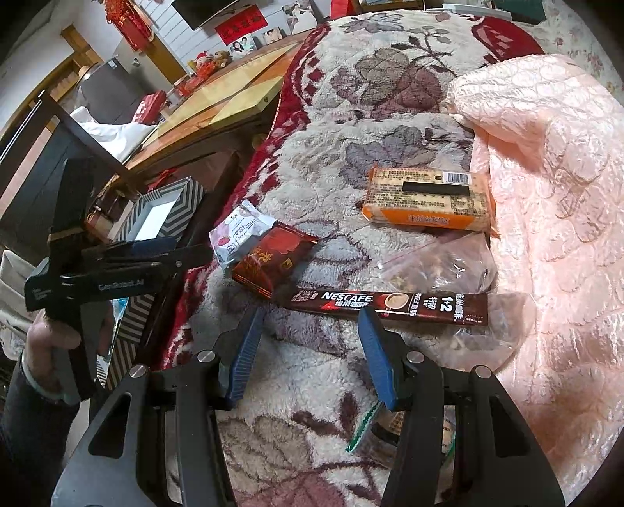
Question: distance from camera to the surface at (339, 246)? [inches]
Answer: around 8.2 in

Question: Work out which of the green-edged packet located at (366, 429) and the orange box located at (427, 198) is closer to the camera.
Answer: the green-edged packet

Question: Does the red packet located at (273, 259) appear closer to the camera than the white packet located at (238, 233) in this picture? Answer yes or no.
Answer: yes

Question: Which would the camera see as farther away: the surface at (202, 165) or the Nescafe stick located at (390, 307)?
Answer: the surface at (202, 165)

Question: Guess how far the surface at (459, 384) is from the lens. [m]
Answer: around 0.064 m

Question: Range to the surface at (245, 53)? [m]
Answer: around 1.441 m

